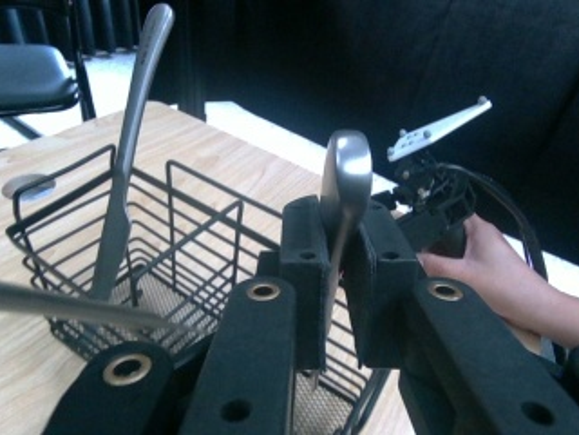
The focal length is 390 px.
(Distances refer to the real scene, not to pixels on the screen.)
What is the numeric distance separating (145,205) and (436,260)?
0.302 meters

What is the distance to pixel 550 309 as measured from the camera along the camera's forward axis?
0.326 m

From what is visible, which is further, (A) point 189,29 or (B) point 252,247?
(A) point 189,29

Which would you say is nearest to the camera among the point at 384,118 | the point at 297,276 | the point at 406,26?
the point at 297,276

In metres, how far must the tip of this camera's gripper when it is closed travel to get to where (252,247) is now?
0.307

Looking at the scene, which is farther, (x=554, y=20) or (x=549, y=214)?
(x=549, y=214)

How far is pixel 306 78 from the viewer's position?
4.399ft

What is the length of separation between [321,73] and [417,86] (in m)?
0.328

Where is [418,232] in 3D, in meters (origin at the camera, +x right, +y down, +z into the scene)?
(0.113, 0.013, 0.340)

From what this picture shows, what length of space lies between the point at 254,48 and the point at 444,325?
149.6 cm

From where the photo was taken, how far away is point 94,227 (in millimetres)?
390

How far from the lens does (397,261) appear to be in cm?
7.7

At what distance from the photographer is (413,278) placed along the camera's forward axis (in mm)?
77

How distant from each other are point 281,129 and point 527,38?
0.873 meters

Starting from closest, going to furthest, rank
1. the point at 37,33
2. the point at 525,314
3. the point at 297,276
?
the point at 297,276 < the point at 525,314 < the point at 37,33

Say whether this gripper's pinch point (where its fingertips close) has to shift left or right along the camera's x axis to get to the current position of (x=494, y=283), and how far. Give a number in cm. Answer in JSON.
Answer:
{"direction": "right", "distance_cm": 16.8}

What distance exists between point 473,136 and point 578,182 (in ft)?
0.935

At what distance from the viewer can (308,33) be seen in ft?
4.120

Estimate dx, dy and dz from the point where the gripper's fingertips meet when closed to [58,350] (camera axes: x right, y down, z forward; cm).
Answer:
(-18.1, 9.1, 17.5)

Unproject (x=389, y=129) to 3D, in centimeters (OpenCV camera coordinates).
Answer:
(31.8, -27.8, 123.7)

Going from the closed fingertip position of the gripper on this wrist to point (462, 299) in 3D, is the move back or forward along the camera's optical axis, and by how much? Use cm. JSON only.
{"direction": "back", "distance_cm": 4.3}

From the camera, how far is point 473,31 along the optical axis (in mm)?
981

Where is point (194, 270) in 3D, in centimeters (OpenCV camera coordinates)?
(-8.8, 5.0, 36.6)

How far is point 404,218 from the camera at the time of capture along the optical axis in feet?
1.127

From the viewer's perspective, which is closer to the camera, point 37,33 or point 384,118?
point 384,118

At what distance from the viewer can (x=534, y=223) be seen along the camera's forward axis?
1124 millimetres

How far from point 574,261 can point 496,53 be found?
2.091ft
